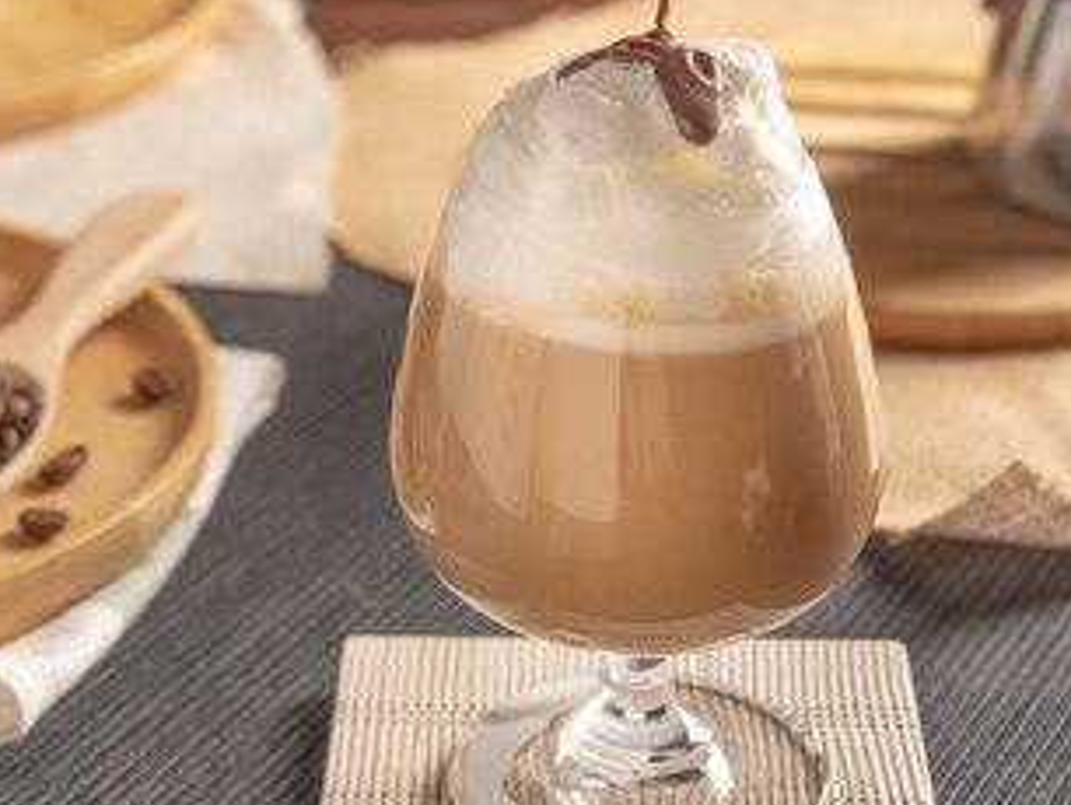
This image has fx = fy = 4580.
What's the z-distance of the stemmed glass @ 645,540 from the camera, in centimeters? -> Approximately 82.4 cm.
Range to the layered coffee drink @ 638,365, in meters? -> Estimated at 0.818 m.
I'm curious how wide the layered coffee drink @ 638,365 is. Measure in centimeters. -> Probably around 8.3 cm.
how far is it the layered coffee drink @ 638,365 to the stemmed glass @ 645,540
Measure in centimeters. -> It's about 3.3 cm.
